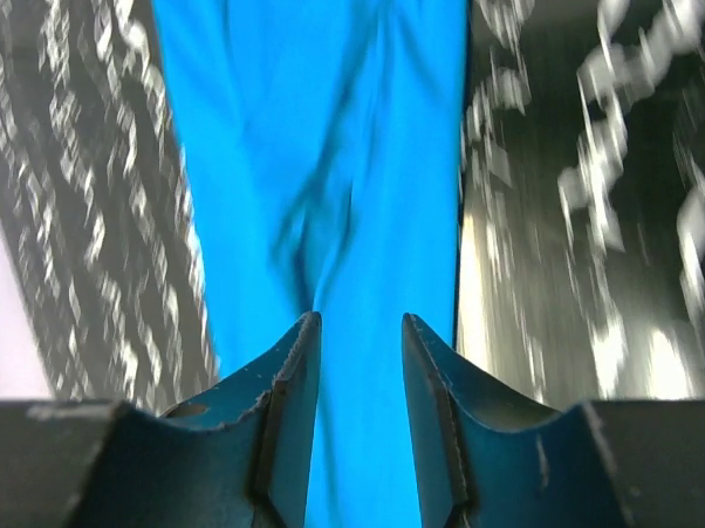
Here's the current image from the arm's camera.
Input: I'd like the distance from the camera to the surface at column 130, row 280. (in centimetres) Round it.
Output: 47 cm.
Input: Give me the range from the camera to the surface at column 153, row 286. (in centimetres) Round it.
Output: 45 cm.
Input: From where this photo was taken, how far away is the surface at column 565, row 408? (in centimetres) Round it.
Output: 25 cm.
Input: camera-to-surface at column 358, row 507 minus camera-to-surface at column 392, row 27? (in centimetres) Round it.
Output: 11 cm.
